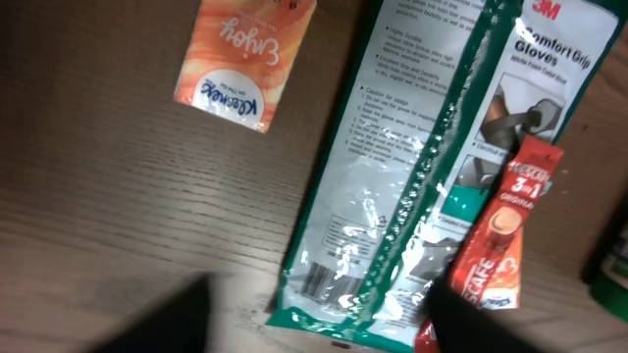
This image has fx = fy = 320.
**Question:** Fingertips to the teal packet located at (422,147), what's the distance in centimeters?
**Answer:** 12.1 centimeters

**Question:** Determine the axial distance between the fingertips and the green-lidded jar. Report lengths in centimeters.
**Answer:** 12.1 centimeters

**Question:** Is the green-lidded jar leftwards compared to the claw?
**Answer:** No

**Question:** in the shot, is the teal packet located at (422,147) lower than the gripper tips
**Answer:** No

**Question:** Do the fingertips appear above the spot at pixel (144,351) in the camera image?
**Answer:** Yes

